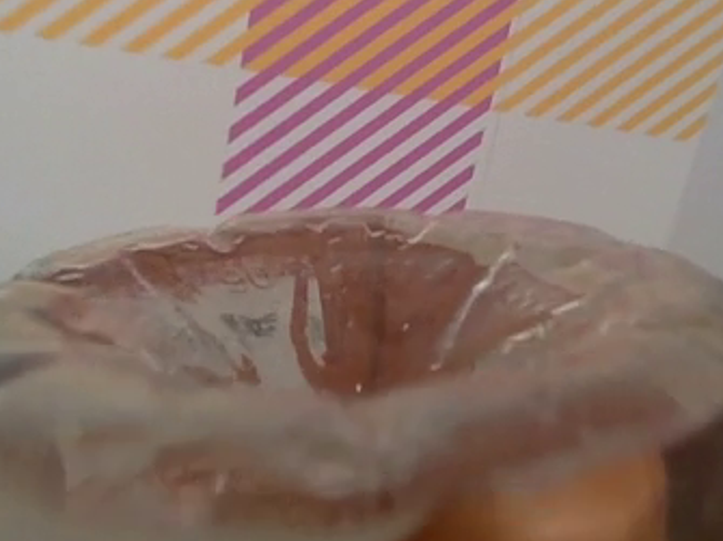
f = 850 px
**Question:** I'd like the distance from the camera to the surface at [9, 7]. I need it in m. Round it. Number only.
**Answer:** 0.24

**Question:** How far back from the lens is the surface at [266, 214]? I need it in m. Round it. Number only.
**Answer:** 0.28

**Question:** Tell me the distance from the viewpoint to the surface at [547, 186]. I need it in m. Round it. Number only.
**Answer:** 0.31

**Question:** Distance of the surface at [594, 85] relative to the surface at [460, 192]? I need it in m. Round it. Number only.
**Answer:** 0.06

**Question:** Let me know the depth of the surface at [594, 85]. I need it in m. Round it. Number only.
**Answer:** 0.30

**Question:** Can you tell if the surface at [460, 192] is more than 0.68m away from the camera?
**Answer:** No

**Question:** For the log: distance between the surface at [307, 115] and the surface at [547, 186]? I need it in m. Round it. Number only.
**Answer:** 0.09

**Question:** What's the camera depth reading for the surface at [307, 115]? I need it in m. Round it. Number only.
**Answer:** 0.27

